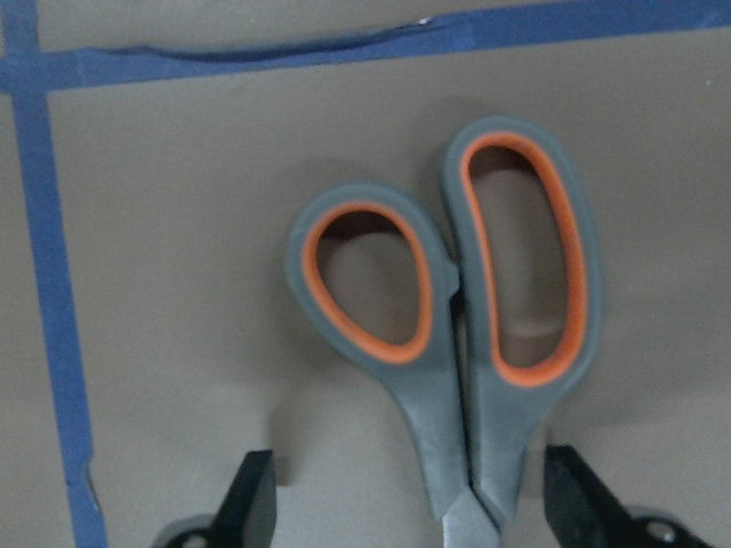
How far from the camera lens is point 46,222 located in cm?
14.6

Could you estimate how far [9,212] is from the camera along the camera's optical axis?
14.6 centimetres

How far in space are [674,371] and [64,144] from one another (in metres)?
0.177

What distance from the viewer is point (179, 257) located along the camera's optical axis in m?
0.146

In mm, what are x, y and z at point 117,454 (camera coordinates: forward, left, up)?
(153, 72, -52)

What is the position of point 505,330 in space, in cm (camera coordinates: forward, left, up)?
(14.5, -3.8, -1.5)

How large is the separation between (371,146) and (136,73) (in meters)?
0.065

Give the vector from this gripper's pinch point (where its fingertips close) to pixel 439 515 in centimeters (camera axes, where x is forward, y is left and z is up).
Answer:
(-1.7, -0.7, -0.7)

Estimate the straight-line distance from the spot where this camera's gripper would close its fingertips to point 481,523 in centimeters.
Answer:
2.7

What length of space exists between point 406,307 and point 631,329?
0.201 feet

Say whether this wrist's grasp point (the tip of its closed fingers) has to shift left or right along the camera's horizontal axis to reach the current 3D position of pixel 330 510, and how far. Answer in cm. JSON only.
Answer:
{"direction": "left", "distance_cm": 2.2}

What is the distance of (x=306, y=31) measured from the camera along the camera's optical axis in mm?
138

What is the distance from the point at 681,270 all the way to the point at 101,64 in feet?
0.539

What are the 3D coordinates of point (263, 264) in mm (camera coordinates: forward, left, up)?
(146, 29, 3)

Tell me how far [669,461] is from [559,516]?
0.037 meters

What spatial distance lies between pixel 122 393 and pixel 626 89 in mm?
160

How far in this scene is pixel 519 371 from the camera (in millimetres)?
139

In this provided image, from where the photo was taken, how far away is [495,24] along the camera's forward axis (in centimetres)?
13.7

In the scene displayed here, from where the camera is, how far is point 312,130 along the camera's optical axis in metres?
0.141

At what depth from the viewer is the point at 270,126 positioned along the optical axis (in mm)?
141

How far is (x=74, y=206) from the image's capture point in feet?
0.477
